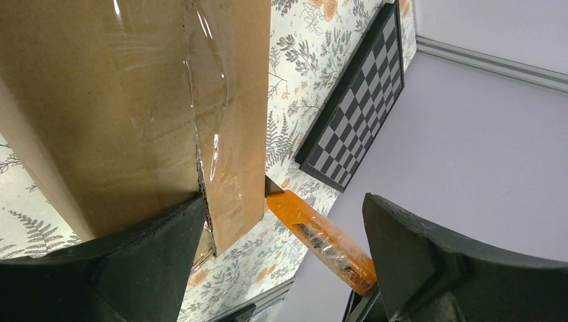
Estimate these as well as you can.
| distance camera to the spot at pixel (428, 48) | 738 millimetres |
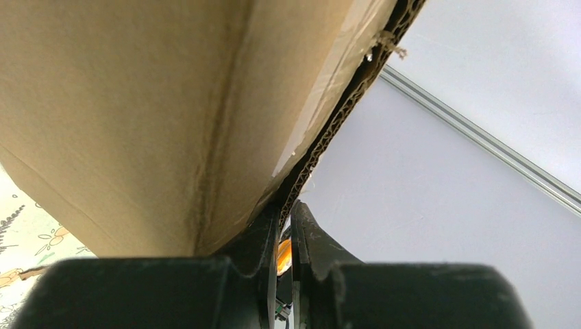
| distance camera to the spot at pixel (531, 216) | 733 millimetres |
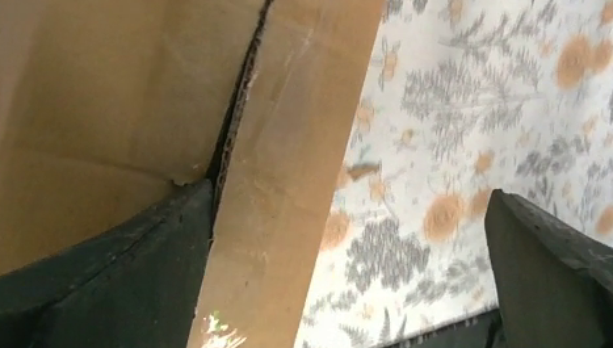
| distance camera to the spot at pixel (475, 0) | 366 millimetres |
